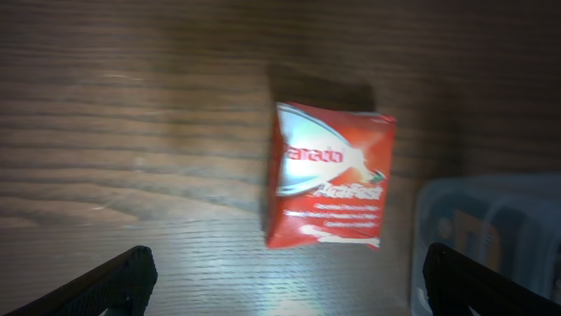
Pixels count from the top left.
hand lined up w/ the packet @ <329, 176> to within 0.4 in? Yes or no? No.
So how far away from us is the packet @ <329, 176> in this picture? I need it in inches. Around 6.2 in.
